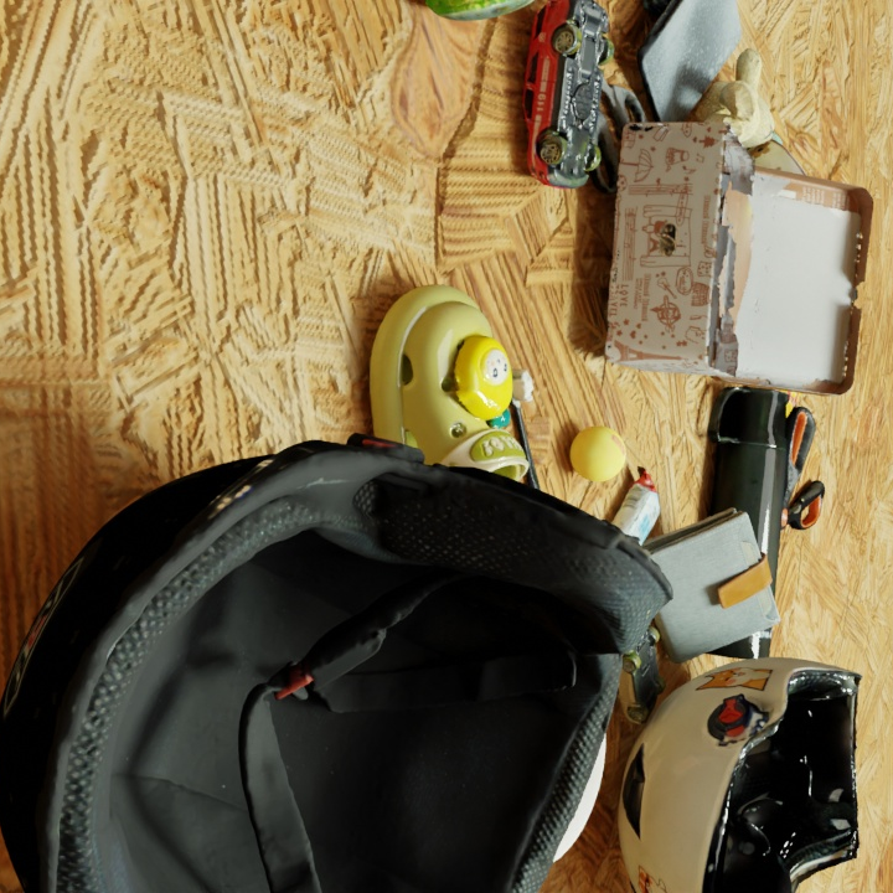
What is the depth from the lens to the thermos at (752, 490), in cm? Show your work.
Edge pixels: (752, 387), (745, 658)
Real size across the line of sight ≈ 24.6 cm
Size in the image = sqrt((752 - 745)^2 + (658 - 387)^2) = 271 px
Focal length ≈ 1140 px
Distance from the camera = focal length * real size / size in the image = 1140 * 24.6 / 271 = 103.5 cm
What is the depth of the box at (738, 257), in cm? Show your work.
Edge pixels: (724, 124), (724, 379)
Real size across the line of sight ≈ 20.0 cm
Size in the image = 379 - 124 = 255 px
Distance from the camera = focal length * real size / size in the image = 1140 * 20.0 / 255 = 89.4 cm
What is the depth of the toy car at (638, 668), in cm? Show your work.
Edge pixels: (648, 628), (647, 718)
Real size across the line of sight ≈ 7.2 cm
Size in the image = sqrt((648 - 647)^2 + (718 - 628)^2) = 90 px
Distance from the camera = focal length * real size / size in the image = 1140 * 7.2 / 90 = 91.2 cm
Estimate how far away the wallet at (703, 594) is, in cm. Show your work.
Edge pixels: (685, 527), (730, 644)
Real size across the line of sight ≈ 10.4 cm
Size in the image = sqrt((730 - 685)^2 + (644 - 527)^2) = 125 px
Distance from the camera = focal length * real size / size in the image = 1140 * 10.4 / 125 = 94.8 cm
